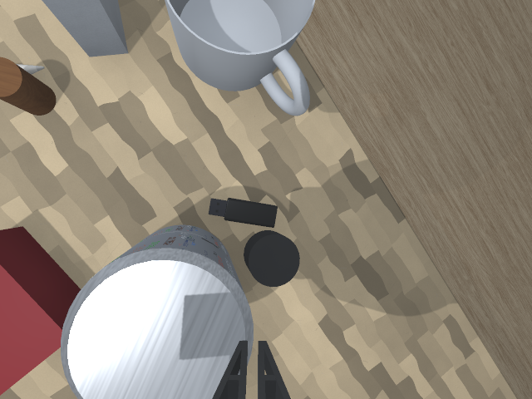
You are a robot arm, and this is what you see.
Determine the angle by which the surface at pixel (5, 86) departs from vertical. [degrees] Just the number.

90

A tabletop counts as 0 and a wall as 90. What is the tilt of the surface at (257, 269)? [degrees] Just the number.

0

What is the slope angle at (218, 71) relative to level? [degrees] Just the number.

88

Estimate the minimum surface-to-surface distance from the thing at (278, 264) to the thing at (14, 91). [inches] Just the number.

6.4

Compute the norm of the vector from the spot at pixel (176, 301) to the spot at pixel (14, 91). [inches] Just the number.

6.0

